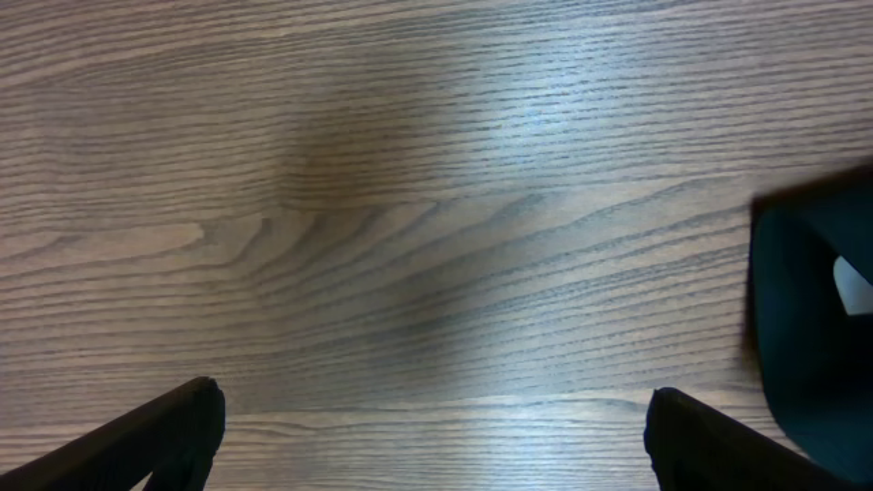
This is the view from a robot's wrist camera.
**How much more must the gripper move forward for its fingers to be level with the dark fabric @ (x=813, y=229)? Roughly is fine. Say it as you would aloud.**
Thirteen centimetres

**Where's the dark fabric @ (x=813, y=229) relative to the claw, left or right?**
Right

